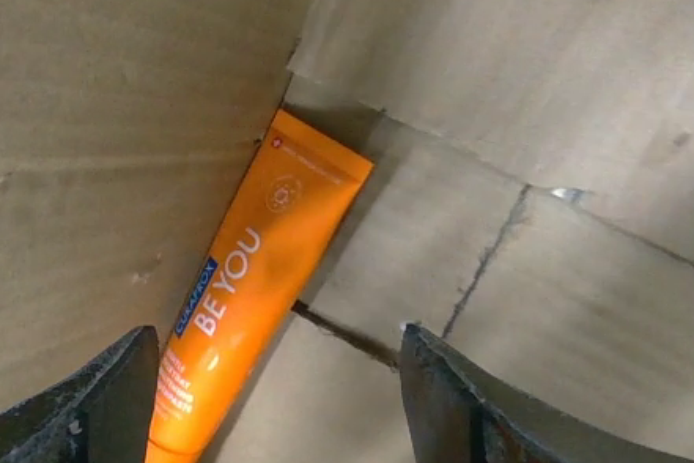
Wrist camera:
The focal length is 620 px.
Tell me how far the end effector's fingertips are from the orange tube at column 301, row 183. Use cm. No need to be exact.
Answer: 7
